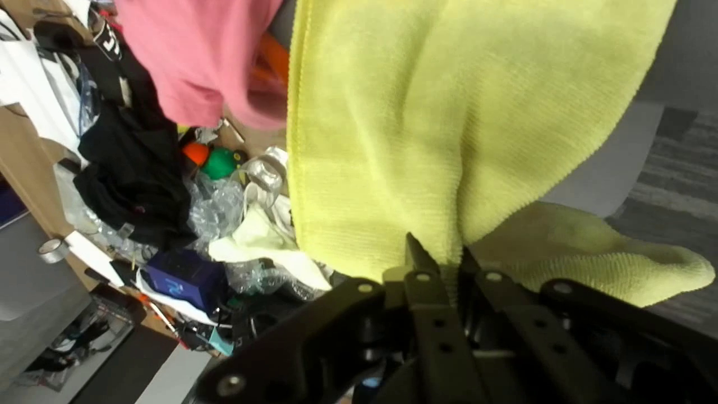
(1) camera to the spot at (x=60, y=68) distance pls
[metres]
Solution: Approximately 0.841 m
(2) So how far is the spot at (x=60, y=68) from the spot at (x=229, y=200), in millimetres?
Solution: Approximately 426 mm
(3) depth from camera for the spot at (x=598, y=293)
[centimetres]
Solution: Approximately 11.8 cm
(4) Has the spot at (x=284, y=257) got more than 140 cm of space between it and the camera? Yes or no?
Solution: No
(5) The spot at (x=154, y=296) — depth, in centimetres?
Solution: Approximately 131.8 cm
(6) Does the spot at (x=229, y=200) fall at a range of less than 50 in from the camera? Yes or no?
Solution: Yes
